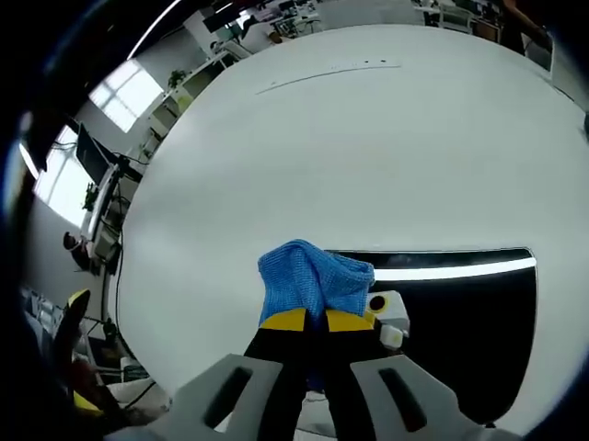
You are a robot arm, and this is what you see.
I'm trying to figure out if the blue cleaning cloth at (311,274) or the surface at (390,81) is closer to the camera. Which?
Options: the surface at (390,81) | the blue cleaning cloth at (311,274)
the blue cleaning cloth at (311,274)

How far is the surface at (179,296) from me, looking through this camera?
Options: 594 mm | 191 mm | 337 mm | 108 mm
191 mm

Please report the distance between the lens and the surface at (432,218).
Options: 92 mm | 134 mm
134 mm

As seen in the photo, which lies farther from the camera: the surface at (434,138) or the surface at (318,268)?
Options: the surface at (434,138) | the surface at (318,268)
the surface at (434,138)

Between the blue cleaning cloth at (311,274) and the surface at (432,218), what's the distance?
Options: 224 mm | 53 mm | 109 mm
109 mm

which is nearer, the surface at (166,148) or the surface at (227,311)
Options: the surface at (166,148) | the surface at (227,311)
the surface at (227,311)

